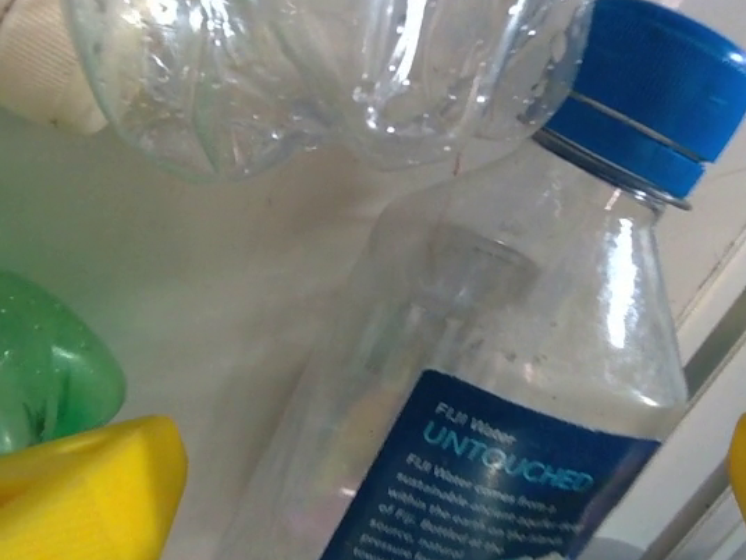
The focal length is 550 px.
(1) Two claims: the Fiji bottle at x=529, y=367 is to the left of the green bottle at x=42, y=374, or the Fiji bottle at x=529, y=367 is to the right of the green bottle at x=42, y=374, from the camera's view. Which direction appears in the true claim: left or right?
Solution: Right.
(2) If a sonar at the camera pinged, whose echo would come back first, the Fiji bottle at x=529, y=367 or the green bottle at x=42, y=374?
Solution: The Fiji bottle.
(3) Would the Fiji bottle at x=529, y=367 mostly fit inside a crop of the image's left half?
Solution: No.
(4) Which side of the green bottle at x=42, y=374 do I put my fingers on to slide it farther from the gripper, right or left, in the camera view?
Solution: Right.
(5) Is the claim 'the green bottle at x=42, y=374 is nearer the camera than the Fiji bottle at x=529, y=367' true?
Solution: No.
